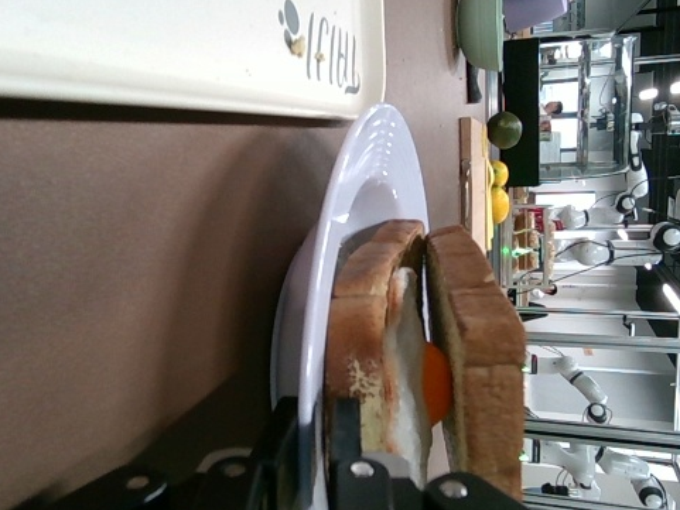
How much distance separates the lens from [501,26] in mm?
740

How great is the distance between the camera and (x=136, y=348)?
136mm

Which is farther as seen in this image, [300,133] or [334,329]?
[300,133]

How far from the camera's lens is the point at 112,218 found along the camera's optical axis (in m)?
0.13

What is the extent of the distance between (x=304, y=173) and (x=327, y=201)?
0.251ft

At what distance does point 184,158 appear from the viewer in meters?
0.15

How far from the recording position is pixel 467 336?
17.1 cm

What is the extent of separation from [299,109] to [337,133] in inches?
2.86

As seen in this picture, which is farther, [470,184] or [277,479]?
[470,184]

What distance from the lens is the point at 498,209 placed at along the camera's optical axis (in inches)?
43.41

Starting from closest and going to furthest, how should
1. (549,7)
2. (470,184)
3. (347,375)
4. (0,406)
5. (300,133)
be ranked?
(0,406) → (347,375) → (300,133) → (470,184) → (549,7)

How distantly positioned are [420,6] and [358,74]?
23.3 centimetres

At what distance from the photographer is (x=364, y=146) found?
204 mm

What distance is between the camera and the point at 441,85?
61.5 centimetres

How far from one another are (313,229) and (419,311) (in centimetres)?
5.6

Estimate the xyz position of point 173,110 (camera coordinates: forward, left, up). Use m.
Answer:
(0.148, 0.045, 0.039)

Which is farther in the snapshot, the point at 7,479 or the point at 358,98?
the point at 358,98

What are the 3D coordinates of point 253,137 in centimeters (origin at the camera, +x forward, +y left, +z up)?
(19.3, 3.0, 4.1)

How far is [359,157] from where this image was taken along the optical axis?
0.20 meters

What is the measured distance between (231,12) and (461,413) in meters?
0.15

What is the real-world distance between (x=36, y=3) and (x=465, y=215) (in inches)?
28.91

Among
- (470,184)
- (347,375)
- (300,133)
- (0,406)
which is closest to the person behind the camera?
(0,406)

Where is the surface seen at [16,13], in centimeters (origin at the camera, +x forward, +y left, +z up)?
(10.0, 6.0, 4.4)
